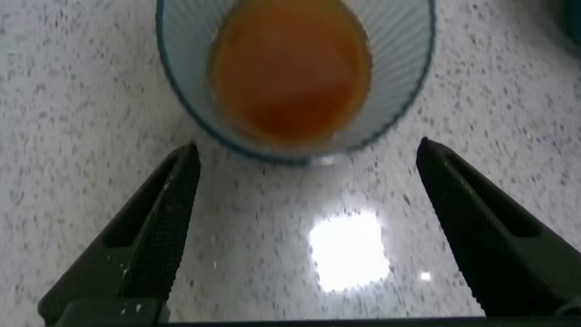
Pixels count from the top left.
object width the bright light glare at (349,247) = 5.0 centimeters
